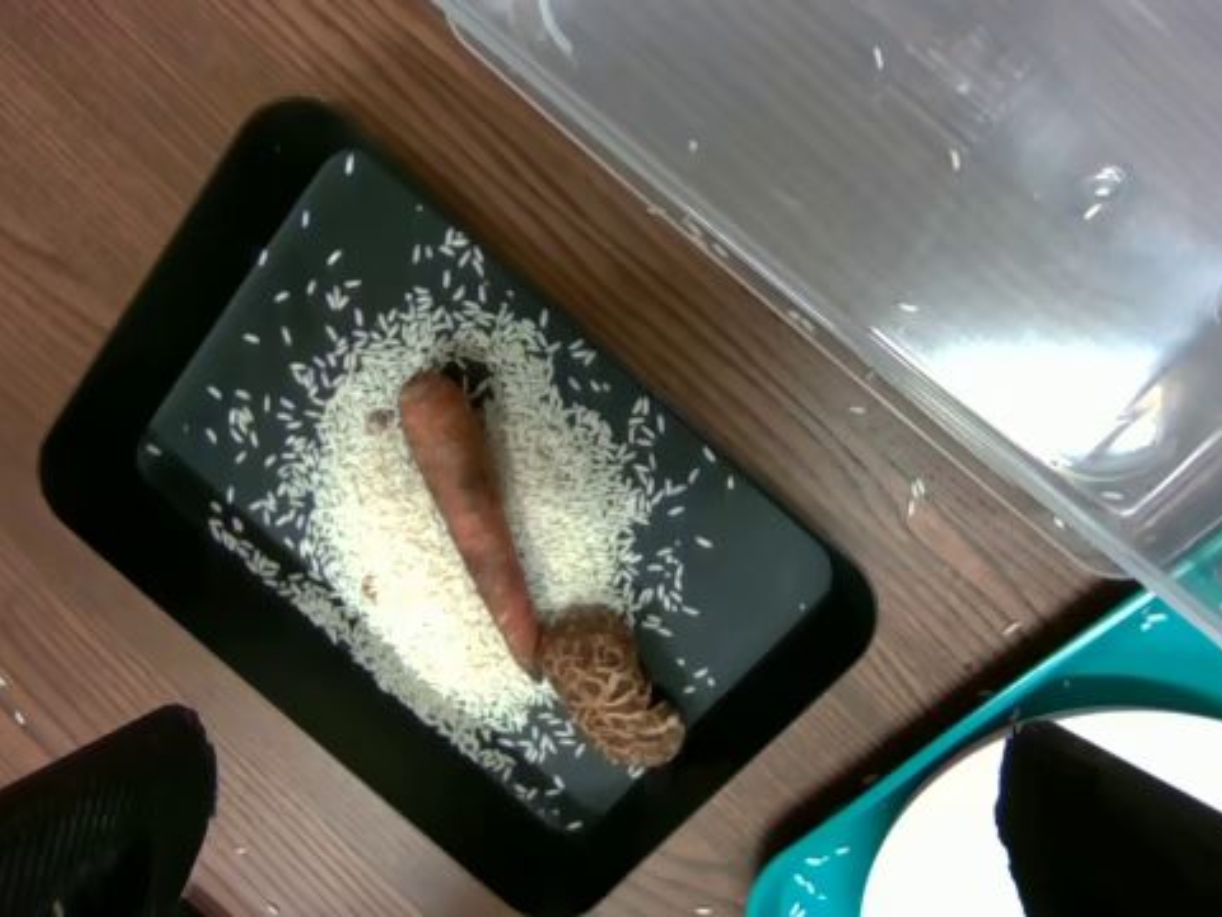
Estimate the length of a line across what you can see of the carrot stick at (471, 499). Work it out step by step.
Physical size ≈ 11.4 cm
Edges: (420, 376), (536, 656)
Size in the image = √((536 - 420)² + (656 - 376)²) = 303 px
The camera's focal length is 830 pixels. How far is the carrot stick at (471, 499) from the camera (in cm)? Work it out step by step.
Depth = focal length · physical size / size in the image = 830 · 11.4 / 303 = 31.2 cm
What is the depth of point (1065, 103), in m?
0.265
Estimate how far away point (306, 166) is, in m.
0.305
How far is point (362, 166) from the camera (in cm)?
30.4
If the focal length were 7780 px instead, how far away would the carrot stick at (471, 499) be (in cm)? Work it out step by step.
Depth = focal length · physical size / size in the image = 7780 · 11.4 / 303 = 292.7 cm
